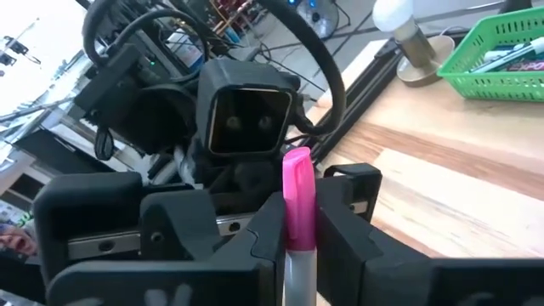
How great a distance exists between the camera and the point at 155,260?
4.88 inches

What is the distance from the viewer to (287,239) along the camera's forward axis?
9.2 cm

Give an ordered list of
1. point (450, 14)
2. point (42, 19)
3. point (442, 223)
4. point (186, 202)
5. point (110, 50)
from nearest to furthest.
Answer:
1. point (186, 202)
2. point (110, 50)
3. point (442, 223)
4. point (450, 14)
5. point (42, 19)

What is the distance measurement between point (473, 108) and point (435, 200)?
0.148m

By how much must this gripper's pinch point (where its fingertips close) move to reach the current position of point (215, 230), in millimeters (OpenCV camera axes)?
(-35, 14, 10)

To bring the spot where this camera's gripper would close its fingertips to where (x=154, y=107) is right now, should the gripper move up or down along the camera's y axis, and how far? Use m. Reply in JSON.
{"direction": "up", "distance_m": 0.051}

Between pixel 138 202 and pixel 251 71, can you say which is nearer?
pixel 138 202

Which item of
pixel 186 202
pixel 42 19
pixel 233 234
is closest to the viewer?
pixel 186 202

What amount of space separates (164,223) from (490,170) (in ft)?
1.134

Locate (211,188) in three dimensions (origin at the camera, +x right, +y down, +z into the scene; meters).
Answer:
(-0.034, 0.019, 0.155)

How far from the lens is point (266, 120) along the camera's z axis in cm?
15.8

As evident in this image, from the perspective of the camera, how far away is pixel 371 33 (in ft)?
8.653

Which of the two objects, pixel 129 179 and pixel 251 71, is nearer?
pixel 129 179

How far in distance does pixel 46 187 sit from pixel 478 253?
342 mm

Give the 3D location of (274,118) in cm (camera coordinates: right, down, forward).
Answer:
(0.1, -2.1, 15.9)

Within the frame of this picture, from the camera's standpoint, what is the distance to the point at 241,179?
6.26 inches

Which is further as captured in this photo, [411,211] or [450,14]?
[450,14]

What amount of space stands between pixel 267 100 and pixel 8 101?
4442 mm

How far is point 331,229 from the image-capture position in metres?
0.079

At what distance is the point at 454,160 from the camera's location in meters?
0.343

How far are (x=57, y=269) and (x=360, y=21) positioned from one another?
3351mm

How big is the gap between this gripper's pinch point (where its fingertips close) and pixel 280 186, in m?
0.061

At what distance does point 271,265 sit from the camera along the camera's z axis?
5.5cm

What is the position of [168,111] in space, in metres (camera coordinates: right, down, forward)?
(-0.074, -0.030, 0.195)

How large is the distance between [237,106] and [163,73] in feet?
0.275

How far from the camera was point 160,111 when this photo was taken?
192 mm

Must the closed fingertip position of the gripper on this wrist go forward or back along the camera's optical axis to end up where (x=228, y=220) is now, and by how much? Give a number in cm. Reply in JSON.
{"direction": "forward", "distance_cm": 4.3}
